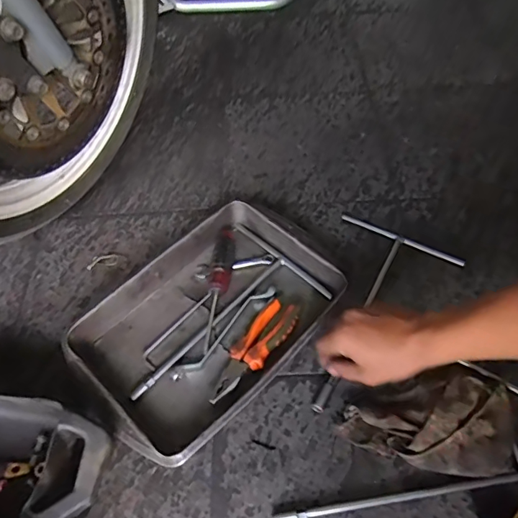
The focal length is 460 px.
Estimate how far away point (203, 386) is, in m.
0.62
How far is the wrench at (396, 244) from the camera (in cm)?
65.3
